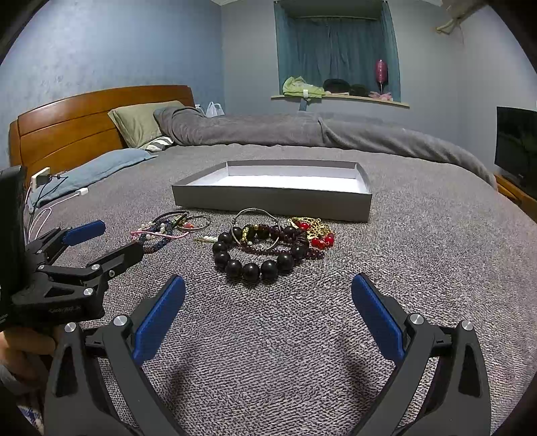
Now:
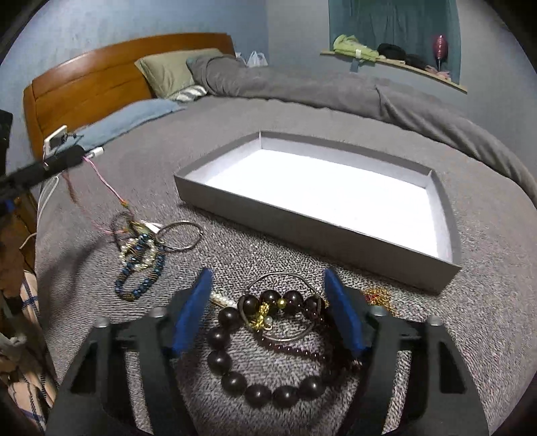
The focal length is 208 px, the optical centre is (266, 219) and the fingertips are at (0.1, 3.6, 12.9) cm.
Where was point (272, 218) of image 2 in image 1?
[243, 197]
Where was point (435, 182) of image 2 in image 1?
[358, 169]
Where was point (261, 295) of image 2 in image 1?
[243, 227]
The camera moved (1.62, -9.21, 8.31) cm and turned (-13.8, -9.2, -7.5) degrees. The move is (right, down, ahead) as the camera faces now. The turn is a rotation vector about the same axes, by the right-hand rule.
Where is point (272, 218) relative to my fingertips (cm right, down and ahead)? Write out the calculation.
In image 1: (243, 197)
Lens distortion: small
Corrected for the turn = (243, 197) rotated by (13.8, 9.2, 7.5) degrees = (283, 143)
Parallax in y = 143 − 218 = -75 px
Pixels from centre = 143 − 219 = -76 px
Depth = (focal length × move down − pixels from centre × move ahead) ÷ parallax = (208 × (-9.21) − (-76) × 8.31) ÷ (-75) = (-1915.68 − (-631.56)) ÷ (-75) = -1284.12 ÷ (-75) = 17.1 cm
Right of the camera = (x − centre x) × depth ÷ focal length = (272 − 266) × 17.1 ÷ 208 = 0.5 cm
Down from the camera = (y − centre y) × depth ÷ focal length = (218 − 219) × 17.1 ÷ 208 = -0.1 cm
Offset = (right, down, depth) − fingertips = (0.5, -0.1, 17.1) − (0.1, 3.6, 12.9) = (0.4, -3.7, 4.2) cm
Is that point where the fingertips would close? no
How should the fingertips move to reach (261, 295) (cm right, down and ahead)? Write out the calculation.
In image 1: (243, 227)
Lens distortion: small
Corrected for the turn = (243, 227) rotated by (13.8, 9.2, 7.5) degrees = (279, 175)
Parallax in y = 175 − 295 = -120 px
Pixels from centre = 175 − 219 = -44 px
Depth = (focal length × move down − pixels from centre × move ahead) ÷ parallax = (208 × (-9.21) − (-44) × 8.31) ÷ (-120) = (-1915.68 − (-365.64)) ÷ (-120) = -1550.04 ÷ (-120) = 12.9 cm
Right of the camera ≈ -0.3 cm
Down from the camera ≈ 4.9 cm
Offset = (right, down, depth) − fingertips = (-0.3, 4.9, 12.9) − (0.1, 3.6, 12.9) = (-0.4, 1.3, 0.0) cm
Is that point where the fingertips would close? maybe
